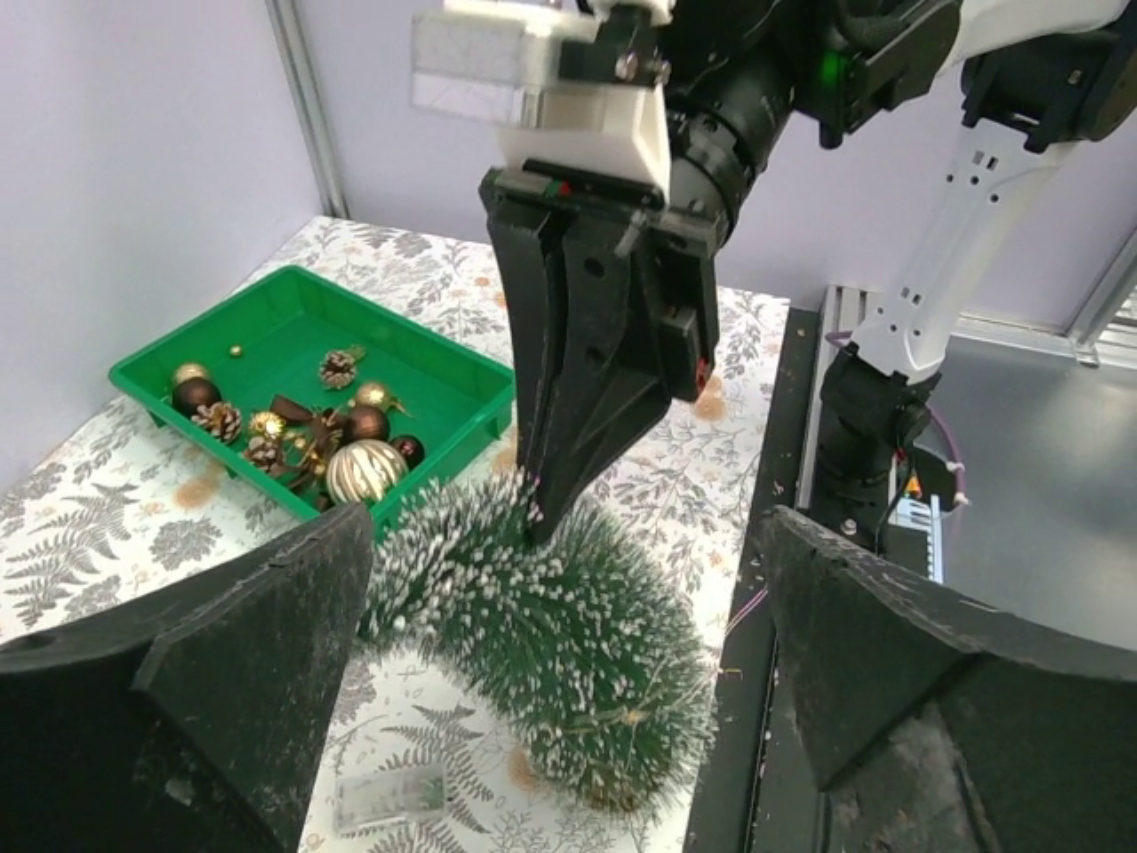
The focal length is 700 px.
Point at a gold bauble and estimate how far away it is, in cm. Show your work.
Position in the image: (365, 470)
Endpoints: (327, 470), (407, 470)
Span in pixels = 407 - 327 = 80 px
Physical span: about 6.9 cm
Depth = focal length * physical span / span in pixels = 700 * 6.9 / 80 = 60.4 cm
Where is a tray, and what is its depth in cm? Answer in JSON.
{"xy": [294, 315], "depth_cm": 86.6}
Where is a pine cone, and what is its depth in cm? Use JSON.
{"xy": [219, 418], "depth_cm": 69.8}
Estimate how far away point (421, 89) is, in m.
0.18
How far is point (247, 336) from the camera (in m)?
0.82
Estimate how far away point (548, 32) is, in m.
0.16
